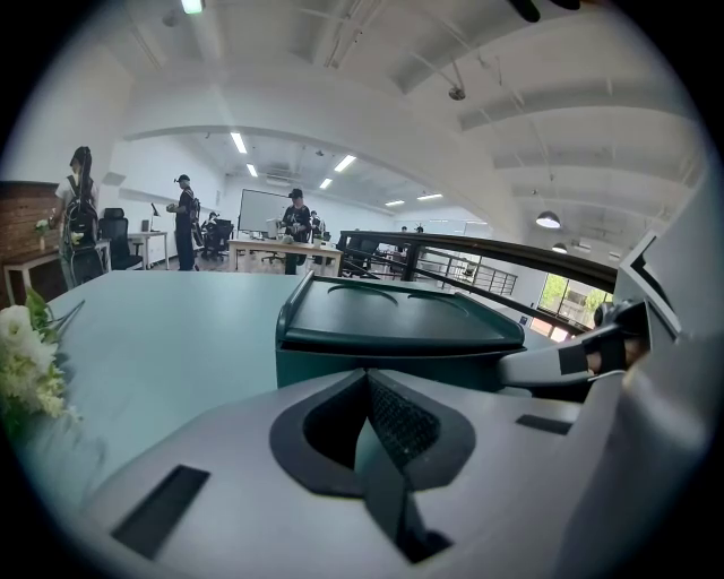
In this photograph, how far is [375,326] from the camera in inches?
5.12

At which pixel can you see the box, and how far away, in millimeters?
(396,321), 145 millimeters

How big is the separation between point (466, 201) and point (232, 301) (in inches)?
159.49

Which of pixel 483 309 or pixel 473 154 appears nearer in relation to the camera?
pixel 483 309

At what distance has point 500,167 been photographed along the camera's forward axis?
2.92 m

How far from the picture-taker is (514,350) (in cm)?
14.0

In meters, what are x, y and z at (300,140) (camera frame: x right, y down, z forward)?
(-0.816, -1.921, 1.751)

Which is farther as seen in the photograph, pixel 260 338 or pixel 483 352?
pixel 260 338

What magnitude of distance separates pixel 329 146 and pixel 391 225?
166.83 inches

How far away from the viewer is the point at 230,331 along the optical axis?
0.605ft

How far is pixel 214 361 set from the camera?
0.436ft

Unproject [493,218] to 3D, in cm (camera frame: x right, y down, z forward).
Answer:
(335.0, -176.4, 357.6)

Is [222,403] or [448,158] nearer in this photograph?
[222,403]

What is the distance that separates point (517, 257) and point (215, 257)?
5.56 m

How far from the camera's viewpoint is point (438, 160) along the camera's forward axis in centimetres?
244.0

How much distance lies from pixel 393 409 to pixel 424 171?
10.620ft

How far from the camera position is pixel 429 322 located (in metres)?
0.15

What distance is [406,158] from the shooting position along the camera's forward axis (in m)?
2.24
